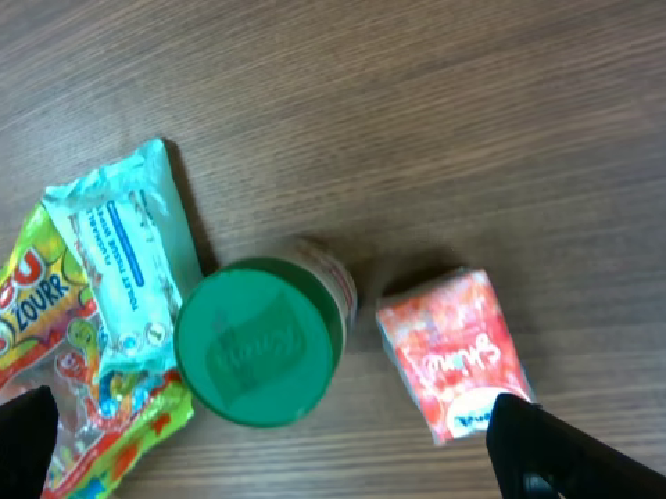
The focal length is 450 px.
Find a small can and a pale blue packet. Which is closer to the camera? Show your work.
Small can: at (265, 319), depth ≈ 17.1 cm
Pale blue packet: at (114, 209), depth ≈ 24.1 cm
Comparison: 17.1 < 24.1
Closer to the camera: small can
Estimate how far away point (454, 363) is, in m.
0.20
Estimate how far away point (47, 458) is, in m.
0.09
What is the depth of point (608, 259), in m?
0.21
